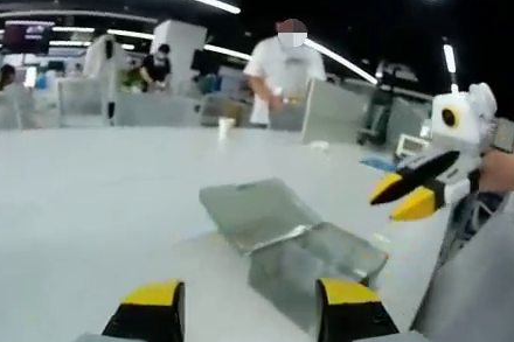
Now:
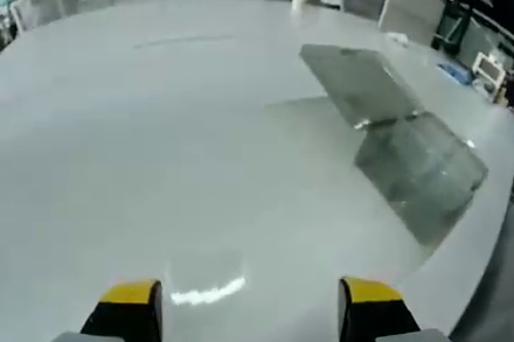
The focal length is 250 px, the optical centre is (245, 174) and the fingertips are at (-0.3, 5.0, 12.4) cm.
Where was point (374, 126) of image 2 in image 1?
[265, 249]
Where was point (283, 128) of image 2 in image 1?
[188, 259]
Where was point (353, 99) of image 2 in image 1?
[244, 231]
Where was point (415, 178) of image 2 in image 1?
[307, 285]
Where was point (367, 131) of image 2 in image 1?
[252, 257]
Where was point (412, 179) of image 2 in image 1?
[305, 286]
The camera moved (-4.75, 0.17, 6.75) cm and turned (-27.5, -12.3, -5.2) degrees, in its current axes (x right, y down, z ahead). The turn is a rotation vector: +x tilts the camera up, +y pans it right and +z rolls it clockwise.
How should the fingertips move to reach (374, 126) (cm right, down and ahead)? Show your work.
Same point in image 1: (265, 249)
Lens distortion: too large to triangulate
Depth by eye ≈ 21.0 cm
Right of the camera ≈ 12.1 cm
Down from the camera ≈ -4.5 cm
From the fingertips = (right, down, depth) − fingertips = (12.1, -4.5, 21.0) − (-0.3, 5.0, 12.4) = (12.4, -9.5, 8.6) cm
If I closed now, would that point be between the fingertips? no
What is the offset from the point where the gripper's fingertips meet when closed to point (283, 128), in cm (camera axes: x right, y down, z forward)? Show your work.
Same point in image 1: (188, 259)
Lens distortion: too large to triangulate
Depth by eye ≈ 25.8 cm
Right of the camera = (x − centre x) × depth ÷ focal length = (283 − 245) × 25.8 ÷ 250 = 3.9 cm
Down from the camera = (y − centre y) × depth ÷ focal length = (128 − 174) × 25.8 ÷ 250 = -4.7 cm
From the fingertips = (right, down, depth) − fingertips = (3.9, -4.7, 25.8) − (-0.3, 5.0, 12.4) = (4.2, -9.7, 13.4) cm
If I closed now, would that point be between the fingertips? no
